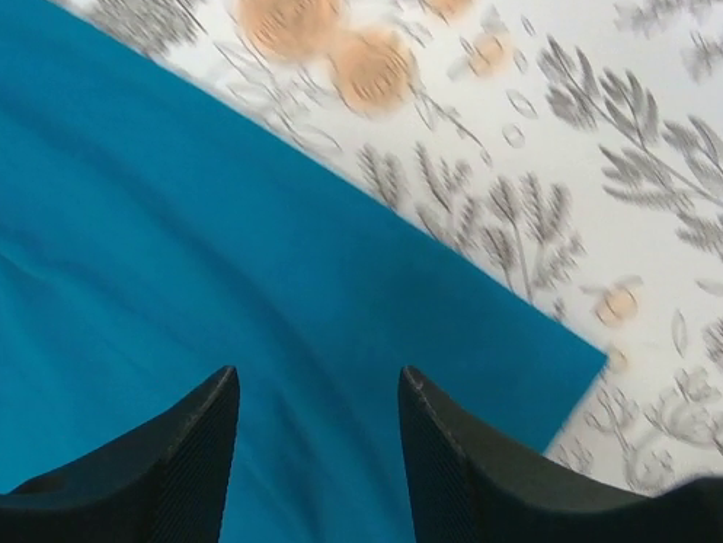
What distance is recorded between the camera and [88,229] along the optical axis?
0.742ft

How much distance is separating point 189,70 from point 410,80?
8.6 centimetres

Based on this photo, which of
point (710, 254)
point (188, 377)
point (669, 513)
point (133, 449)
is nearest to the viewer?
point (669, 513)

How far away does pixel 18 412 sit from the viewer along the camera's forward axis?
23.1 centimetres

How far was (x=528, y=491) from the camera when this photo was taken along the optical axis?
71 millimetres

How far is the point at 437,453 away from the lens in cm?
9.7

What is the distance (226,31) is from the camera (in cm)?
22.1

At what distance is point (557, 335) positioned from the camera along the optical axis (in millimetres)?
206

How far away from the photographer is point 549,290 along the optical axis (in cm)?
20.7

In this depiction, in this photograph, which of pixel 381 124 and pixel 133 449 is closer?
pixel 133 449

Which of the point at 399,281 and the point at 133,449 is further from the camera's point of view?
the point at 399,281

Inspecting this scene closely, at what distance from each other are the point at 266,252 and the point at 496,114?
0.10 meters

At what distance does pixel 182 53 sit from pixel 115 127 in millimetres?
39

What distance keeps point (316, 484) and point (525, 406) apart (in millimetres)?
84

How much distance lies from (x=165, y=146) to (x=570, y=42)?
15.2cm

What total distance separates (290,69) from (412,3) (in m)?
0.05

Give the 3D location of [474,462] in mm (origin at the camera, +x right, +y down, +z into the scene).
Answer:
(17, 28, 84)

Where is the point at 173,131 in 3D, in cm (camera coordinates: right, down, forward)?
(-7.3, -5.4, 22.0)

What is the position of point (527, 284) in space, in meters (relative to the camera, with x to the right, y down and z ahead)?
(0.059, 0.005, 0.208)

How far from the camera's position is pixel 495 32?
21.0 cm

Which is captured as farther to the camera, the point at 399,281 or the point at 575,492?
the point at 399,281

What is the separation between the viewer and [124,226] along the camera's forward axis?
0.22 m

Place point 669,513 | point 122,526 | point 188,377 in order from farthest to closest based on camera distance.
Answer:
point 188,377
point 122,526
point 669,513
